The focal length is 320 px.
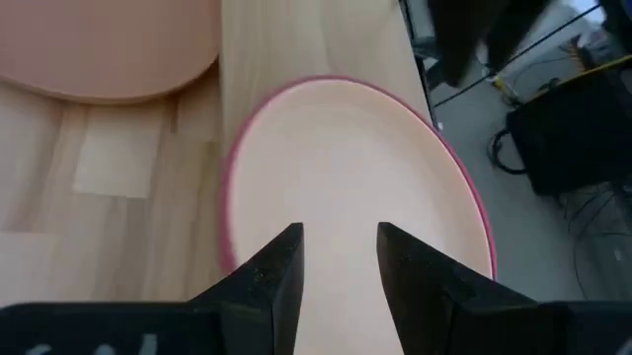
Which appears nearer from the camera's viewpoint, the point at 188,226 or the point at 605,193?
the point at 188,226

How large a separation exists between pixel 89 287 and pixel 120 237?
1.21 inches

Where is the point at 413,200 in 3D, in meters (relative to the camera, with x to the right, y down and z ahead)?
(0.075, 0.016, 0.239)

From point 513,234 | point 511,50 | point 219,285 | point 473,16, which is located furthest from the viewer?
point 513,234

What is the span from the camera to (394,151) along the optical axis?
245 mm

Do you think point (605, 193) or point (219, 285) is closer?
point (219, 285)

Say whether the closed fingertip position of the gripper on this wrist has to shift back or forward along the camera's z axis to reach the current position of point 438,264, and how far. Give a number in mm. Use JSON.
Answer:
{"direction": "back", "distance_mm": 35}

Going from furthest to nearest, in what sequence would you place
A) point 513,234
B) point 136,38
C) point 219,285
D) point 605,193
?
point 605,193, point 513,234, point 136,38, point 219,285

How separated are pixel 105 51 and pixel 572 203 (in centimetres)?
255.0

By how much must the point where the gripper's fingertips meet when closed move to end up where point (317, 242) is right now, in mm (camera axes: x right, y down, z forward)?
(-8, 19, 86)

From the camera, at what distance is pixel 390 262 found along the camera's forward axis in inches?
3.67

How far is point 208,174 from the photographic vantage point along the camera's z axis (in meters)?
0.229

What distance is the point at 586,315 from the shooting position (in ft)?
0.116

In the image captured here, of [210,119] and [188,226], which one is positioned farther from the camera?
[210,119]

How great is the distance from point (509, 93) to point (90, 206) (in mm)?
2625

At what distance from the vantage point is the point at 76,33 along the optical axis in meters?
0.221

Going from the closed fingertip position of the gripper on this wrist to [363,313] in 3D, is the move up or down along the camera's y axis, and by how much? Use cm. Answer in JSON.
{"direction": "down", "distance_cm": 6.3}

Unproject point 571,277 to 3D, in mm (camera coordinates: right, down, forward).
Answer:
(1465, 556, 1798)

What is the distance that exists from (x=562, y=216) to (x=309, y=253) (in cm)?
240.2

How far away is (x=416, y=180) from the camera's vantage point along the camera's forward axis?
24.5cm

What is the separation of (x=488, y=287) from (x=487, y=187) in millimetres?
1922

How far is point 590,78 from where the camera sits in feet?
5.206

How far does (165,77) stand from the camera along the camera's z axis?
0.784 feet

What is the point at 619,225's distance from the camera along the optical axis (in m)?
2.139

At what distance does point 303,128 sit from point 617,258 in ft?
8.821

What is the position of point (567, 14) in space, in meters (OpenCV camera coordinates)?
(1.537, -1.002, 1.918)

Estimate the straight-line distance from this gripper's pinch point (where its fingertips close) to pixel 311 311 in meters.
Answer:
0.088
